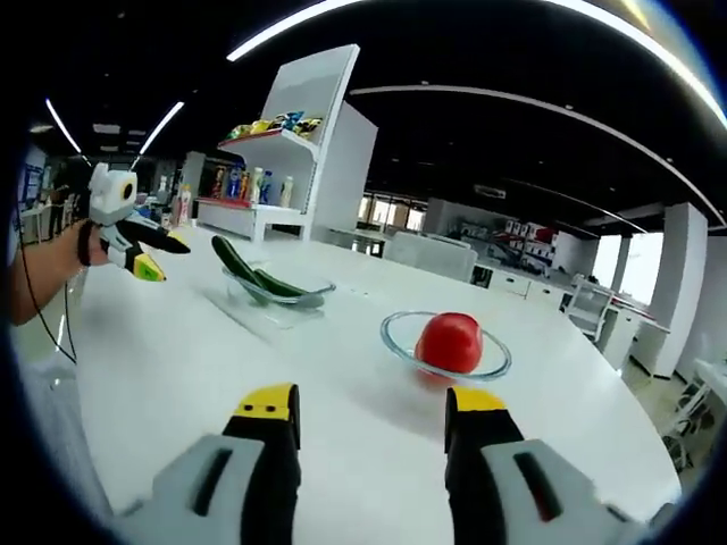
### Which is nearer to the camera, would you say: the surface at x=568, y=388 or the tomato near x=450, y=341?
The tomato near x=450, y=341.

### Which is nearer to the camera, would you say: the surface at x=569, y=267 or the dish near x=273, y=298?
The dish near x=273, y=298.

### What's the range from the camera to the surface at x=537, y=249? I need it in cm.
546.3 cm.

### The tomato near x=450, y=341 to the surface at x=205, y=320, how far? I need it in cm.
33.9 cm.

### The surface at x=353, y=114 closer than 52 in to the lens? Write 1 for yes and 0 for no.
0

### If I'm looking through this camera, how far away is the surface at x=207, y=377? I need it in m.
0.190 m.

